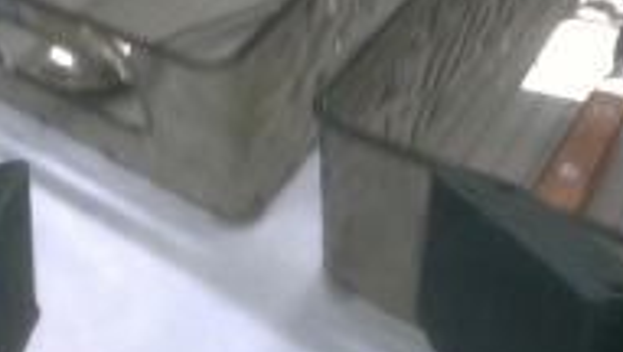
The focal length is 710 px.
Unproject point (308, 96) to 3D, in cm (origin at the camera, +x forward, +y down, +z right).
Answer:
(24.9, -2.7, -0.2)

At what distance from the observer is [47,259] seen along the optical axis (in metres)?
0.244

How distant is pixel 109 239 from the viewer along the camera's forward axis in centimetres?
25.0

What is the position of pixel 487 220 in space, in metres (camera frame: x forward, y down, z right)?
(0.091, 0.005, 0.020)

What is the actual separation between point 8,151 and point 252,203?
111 mm

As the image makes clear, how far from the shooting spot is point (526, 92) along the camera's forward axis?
0.291 metres

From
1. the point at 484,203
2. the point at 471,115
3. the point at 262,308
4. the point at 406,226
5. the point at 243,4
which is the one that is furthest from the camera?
the point at 243,4

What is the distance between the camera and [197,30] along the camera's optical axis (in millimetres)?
324

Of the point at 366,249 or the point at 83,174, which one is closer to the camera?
the point at 366,249

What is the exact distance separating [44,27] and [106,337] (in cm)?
10.5

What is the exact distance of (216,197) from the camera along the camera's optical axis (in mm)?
243

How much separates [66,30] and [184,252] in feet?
0.283

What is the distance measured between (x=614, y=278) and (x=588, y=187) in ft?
0.602

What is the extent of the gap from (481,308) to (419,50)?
5.79 inches

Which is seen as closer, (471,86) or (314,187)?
(314,187)

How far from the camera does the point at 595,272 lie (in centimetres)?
8.0

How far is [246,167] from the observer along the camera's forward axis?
231 millimetres

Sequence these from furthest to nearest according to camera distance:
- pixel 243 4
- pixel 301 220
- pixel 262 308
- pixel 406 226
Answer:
pixel 243 4 > pixel 301 220 > pixel 262 308 > pixel 406 226

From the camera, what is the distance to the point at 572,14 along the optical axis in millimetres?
321

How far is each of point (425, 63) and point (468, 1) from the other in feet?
0.098

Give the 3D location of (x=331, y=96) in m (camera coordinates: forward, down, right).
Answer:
(0.185, -0.020, 0.004)

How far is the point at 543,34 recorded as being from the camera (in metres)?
0.313

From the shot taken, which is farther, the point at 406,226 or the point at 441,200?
the point at 406,226
